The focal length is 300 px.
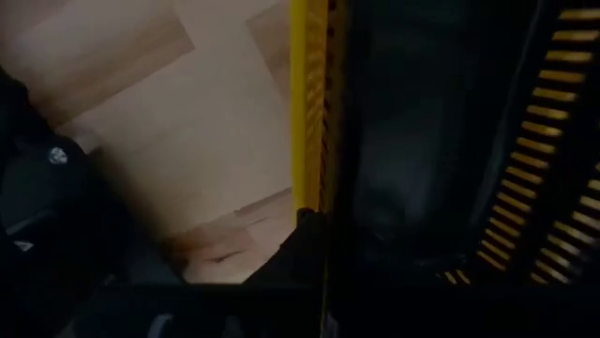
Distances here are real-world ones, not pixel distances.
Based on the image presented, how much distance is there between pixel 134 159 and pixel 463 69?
19.3 centimetres

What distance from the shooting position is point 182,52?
0.158m

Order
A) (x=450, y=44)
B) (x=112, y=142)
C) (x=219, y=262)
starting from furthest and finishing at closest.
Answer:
(x=219, y=262) → (x=112, y=142) → (x=450, y=44)

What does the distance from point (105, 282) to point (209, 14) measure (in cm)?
16.2

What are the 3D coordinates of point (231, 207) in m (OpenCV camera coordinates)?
(-0.046, 0.022, 0.196)

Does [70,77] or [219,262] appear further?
[219,262]

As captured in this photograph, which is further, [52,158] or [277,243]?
[277,243]

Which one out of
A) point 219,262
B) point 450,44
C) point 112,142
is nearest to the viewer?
point 450,44

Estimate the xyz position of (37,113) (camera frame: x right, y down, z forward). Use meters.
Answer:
(-0.151, -0.034, 0.171)

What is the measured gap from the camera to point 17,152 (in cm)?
15.9

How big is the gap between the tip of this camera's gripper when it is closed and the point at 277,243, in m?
0.104

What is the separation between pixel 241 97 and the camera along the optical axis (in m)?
0.167

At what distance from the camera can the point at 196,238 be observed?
20.7cm

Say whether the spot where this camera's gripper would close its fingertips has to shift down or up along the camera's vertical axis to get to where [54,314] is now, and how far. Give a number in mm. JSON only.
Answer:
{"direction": "down", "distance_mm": 49}

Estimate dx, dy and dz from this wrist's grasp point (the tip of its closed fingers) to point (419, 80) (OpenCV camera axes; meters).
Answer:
(0.051, -0.067, 0.048)

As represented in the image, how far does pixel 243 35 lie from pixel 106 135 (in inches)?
3.98

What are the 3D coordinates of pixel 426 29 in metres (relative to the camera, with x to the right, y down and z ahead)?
(0.061, -0.070, 0.148)

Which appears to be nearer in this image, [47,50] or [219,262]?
[47,50]

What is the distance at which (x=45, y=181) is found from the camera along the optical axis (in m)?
0.162

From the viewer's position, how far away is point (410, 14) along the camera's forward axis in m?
0.145

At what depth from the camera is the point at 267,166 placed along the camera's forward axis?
0.184 m

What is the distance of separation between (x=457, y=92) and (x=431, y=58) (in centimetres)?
2.3

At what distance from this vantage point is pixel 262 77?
6.39 inches

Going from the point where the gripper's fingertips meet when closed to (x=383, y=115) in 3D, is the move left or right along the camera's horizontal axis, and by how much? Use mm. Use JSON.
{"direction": "right", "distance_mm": 34}

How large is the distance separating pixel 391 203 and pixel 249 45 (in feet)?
0.394

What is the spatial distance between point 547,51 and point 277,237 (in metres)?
0.177

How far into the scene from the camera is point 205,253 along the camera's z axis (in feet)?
0.695
